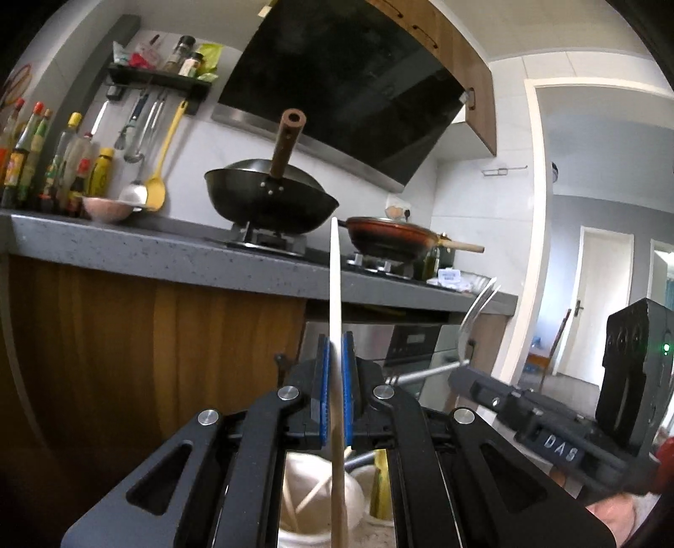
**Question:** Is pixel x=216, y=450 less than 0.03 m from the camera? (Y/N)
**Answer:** N.

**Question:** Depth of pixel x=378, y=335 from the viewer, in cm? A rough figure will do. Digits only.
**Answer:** 48

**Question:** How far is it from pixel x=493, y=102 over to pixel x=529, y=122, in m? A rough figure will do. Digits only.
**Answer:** 0.26

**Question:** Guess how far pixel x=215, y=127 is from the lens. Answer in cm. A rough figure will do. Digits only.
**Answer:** 71

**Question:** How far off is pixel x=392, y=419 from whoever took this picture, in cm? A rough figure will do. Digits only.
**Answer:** 7

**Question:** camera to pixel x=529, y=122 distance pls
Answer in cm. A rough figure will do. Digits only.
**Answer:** 89

